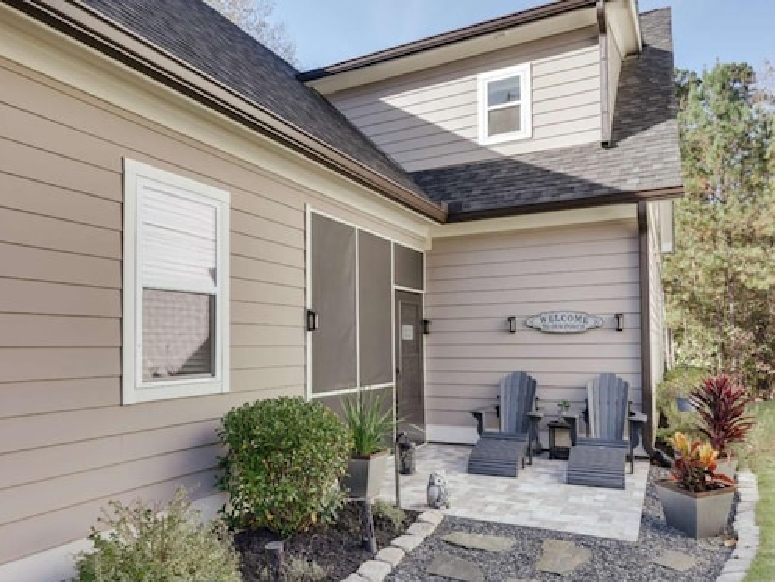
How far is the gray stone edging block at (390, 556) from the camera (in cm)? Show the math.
Opposite edges: (379, 550), (401, 560)
True span ≈ 15.3 cm
Span in pixels = √((401 - 379)² + (560 - 550)²) = 24 px
Focal length ≈ 560 px
Depth = focal length · true span / span in pixels = 560 · 15.3 / 24 = 357.0 cm
